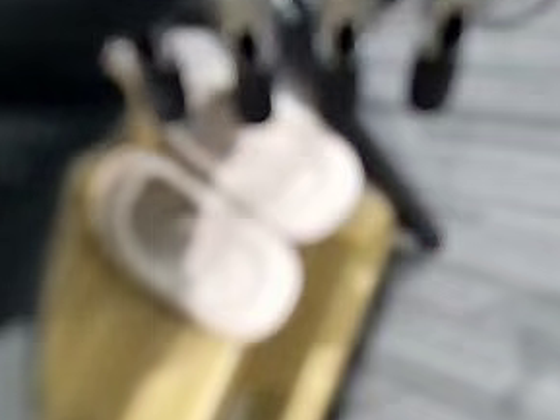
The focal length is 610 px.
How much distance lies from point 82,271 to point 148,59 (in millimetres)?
452

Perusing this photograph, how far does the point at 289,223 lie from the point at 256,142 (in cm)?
7.6

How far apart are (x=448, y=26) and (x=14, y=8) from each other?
3.30 inches

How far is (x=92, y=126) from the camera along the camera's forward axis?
0.120 m

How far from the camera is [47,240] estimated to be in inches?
5.94

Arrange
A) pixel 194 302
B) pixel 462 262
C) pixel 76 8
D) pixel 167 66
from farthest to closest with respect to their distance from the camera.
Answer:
pixel 462 262 > pixel 194 302 > pixel 167 66 > pixel 76 8

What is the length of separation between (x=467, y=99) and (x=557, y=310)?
294 mm

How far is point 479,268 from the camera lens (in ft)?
2.226

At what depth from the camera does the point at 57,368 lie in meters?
0.567

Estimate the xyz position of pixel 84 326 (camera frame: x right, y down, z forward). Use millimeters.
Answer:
(-179, 107, 570)

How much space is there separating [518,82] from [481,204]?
16.9cm

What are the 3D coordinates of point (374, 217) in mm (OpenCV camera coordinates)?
(103, 8, 654)

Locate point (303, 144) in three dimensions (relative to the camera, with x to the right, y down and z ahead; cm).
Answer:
(1.9, -5.2, 48.2)

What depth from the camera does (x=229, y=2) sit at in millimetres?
120

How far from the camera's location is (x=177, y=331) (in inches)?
20.51

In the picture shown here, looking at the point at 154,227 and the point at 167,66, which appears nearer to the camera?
the point at 167,66

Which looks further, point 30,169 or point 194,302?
point 194,302

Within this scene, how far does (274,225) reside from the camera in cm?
47.1

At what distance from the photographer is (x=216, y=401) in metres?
0.486

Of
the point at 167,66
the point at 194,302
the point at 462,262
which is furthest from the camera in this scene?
the point at 462,262

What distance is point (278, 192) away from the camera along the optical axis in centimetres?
47.8

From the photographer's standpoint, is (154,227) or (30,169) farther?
(154,227)

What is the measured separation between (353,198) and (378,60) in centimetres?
46.3
